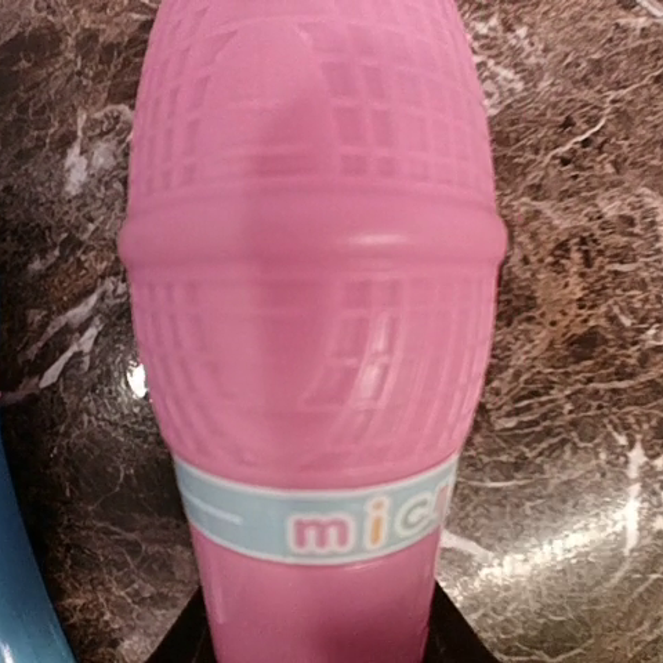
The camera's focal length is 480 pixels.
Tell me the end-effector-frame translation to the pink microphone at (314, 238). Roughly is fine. left by 0.00 meters, up by 0.08 meters, back by 0.02 meters
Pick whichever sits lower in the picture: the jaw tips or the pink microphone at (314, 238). the jaw tips
